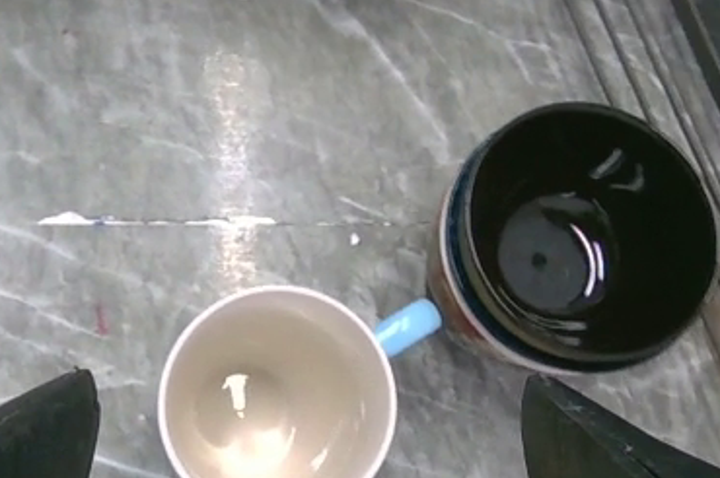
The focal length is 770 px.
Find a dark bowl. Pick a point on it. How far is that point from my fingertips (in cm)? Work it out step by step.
Where the fingertips would meet: at (304, 393), depth ≈ 14.9 cm
Dark bowl: at (586, 220), depth ≈ 35.9 cm
Ahead = object depth - fingertip depth = 35.9 - 14.9 = 21.0 cm
Right of the fingertips ≈ 12.5 cm
Down from the fingertips ≈ -5.5 cm
Total distance = sqrt(ahead^2 + right^2 + down^2) = sqrt(21.0^2 + 12.5^2 + (-5.5)^2) = 25.0 cm
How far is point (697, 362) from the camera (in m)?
0.429
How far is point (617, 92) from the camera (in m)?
0.453
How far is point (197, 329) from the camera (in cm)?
26.1
